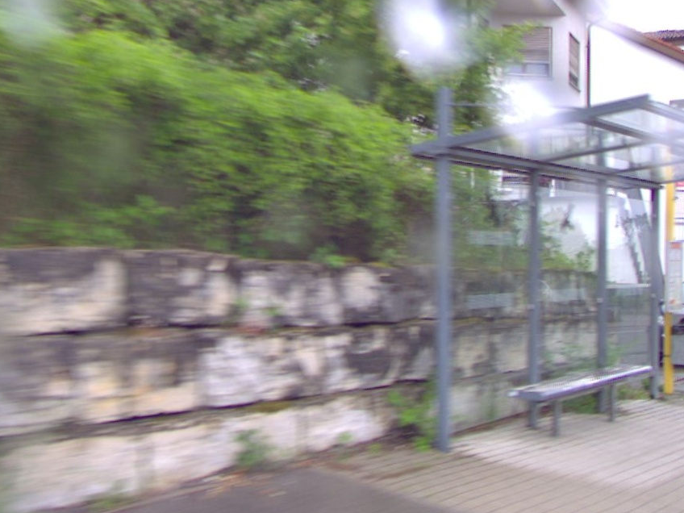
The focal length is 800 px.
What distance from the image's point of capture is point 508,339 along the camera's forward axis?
26.7 ft

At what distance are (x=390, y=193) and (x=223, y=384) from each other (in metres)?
3.09

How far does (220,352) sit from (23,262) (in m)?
1.46

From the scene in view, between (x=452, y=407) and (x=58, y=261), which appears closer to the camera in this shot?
(x=58, y=261)

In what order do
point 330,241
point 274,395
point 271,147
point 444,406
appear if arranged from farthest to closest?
point 330,241, point 444,406, point 271,147, point 274,395

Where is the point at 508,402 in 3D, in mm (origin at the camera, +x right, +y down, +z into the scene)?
(1557, 1350, 7972)

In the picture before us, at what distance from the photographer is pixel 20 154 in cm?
487

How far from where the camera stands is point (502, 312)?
27.0ft

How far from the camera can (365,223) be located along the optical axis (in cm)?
736

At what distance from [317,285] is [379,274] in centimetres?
78

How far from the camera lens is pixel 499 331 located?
8.04m

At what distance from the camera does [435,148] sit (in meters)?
6.26

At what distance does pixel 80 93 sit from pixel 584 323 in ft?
22.0

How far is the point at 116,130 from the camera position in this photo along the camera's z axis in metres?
5.63

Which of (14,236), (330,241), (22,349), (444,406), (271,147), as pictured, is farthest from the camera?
(330,241)

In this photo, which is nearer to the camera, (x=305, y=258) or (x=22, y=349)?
(x=22, y=349)

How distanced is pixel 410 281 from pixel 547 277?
2.59 metres

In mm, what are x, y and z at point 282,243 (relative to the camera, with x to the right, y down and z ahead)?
(-491, -108, 6599)

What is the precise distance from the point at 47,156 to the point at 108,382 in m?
1.52

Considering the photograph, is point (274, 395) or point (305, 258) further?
point (305, 258)

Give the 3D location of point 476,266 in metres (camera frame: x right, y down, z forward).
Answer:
(1.25, 0.10, 7.95)

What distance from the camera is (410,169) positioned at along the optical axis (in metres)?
7.95

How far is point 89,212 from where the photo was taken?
5082 millimetres
